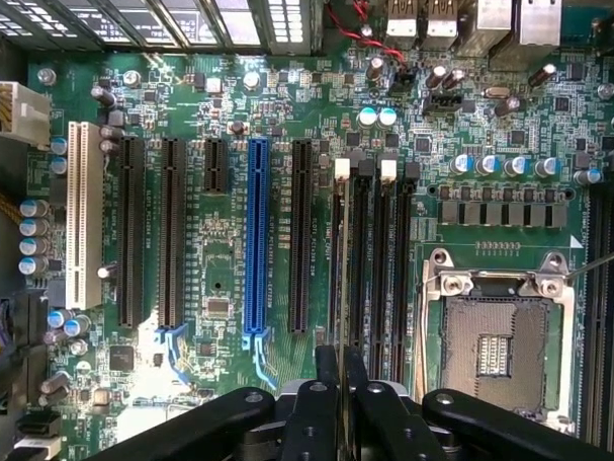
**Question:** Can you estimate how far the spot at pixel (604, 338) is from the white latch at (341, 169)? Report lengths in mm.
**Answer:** Roughly 153 mm.

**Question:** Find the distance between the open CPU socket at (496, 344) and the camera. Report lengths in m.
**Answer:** Roughly 0.190 m.

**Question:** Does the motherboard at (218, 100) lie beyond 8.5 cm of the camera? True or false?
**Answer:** True.

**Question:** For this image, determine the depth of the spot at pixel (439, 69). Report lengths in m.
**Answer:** Roughly 0.179 m.

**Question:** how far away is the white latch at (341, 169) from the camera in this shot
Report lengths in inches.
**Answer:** Roughly 6.8 in.

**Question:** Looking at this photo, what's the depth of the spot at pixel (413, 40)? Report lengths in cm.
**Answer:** Roughly 18.1 cm.

